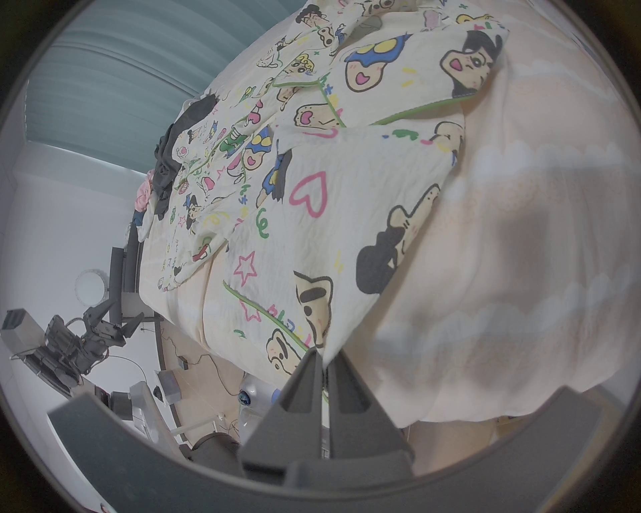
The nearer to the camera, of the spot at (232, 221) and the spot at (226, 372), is the spot at (232, 221).
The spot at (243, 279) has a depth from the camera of 13.3 cm.
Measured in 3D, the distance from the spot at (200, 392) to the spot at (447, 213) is 190.2 cm.
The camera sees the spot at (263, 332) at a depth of 12.4 cm.
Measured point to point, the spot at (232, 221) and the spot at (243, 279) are 5.5 cm apart.
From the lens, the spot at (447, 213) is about 6.7 cm away.
